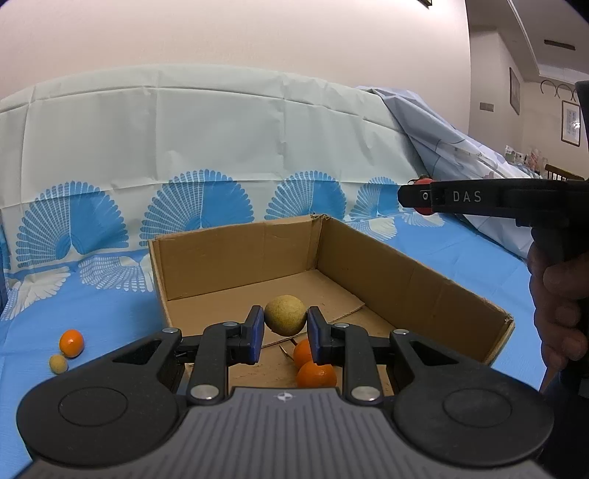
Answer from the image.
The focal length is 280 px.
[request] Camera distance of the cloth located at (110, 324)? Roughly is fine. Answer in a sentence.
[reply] I'd estimate 34 centimeters.
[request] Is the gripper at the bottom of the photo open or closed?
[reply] The gripper appears to be open, with a gap between its two fingertips.
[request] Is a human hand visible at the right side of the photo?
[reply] Yes, a human hand is visible at the right side.
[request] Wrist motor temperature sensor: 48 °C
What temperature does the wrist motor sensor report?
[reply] 48 °C
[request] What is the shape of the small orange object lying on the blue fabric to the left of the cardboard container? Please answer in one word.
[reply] Round
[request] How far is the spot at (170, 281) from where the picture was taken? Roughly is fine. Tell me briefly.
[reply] About 37 centimeters.
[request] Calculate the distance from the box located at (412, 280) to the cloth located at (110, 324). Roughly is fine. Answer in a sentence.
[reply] My estimate is 44 centimeters.
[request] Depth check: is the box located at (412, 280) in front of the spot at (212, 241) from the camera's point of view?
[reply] Yes
